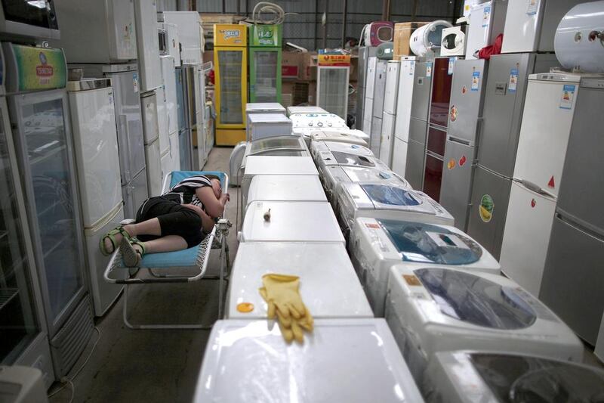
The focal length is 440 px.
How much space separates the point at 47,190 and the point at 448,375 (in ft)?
7.57

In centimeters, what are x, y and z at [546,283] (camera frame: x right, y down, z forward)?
(173, 58, 309)

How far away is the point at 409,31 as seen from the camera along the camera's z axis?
6.33 meters

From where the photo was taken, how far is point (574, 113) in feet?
9.12

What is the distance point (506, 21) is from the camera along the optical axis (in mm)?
3729

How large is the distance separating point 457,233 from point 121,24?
9.45ft

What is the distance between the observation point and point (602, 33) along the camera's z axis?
2676 mm

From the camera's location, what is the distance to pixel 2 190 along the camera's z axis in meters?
2.04

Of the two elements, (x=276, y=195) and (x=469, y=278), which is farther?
(x=276, y=195)

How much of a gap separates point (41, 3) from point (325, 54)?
6850 mm

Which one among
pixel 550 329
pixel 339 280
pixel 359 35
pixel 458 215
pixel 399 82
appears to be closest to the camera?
pixel 550 329

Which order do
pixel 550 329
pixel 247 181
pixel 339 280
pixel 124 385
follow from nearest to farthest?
pixel 550 329 < pixel 339 280 < pixel 124 385 < pixel 247 181

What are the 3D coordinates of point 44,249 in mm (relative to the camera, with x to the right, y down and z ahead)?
(-1438, 265, 2445)

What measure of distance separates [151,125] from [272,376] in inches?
133

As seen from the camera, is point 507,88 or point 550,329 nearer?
point 550,329

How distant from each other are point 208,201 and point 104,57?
129cm

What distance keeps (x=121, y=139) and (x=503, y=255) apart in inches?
128

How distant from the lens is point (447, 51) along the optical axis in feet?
16.5

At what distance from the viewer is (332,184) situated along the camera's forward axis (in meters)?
3.12

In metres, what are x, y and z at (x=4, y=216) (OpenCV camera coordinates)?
(-1.42, 0.07, 2.09)

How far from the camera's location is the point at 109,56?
3.22 metres

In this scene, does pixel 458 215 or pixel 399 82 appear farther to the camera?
pixel 399 82

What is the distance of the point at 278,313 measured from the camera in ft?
4.86
